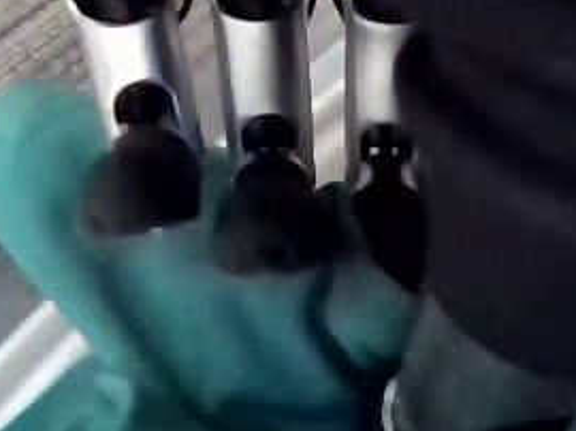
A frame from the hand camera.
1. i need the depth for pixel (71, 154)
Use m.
Around 0.123 m.
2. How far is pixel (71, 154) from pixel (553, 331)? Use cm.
Best guess: 9.2 cm.
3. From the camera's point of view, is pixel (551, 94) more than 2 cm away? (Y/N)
Y.
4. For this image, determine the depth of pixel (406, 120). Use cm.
The camera is 6.5 cm from pixel (406, 120).
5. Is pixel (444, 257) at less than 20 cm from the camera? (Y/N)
Y.
